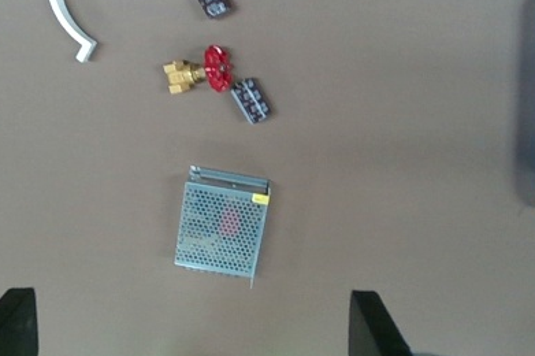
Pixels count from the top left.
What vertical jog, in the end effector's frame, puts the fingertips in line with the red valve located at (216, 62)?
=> The up/down move of the end effector in its own frame that lines it up with the red valve located at (216, 62) is 3.5 in up.
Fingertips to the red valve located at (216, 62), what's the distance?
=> The red valve located at (216, 62) sits 17.0 in from the gripper's fingertips.
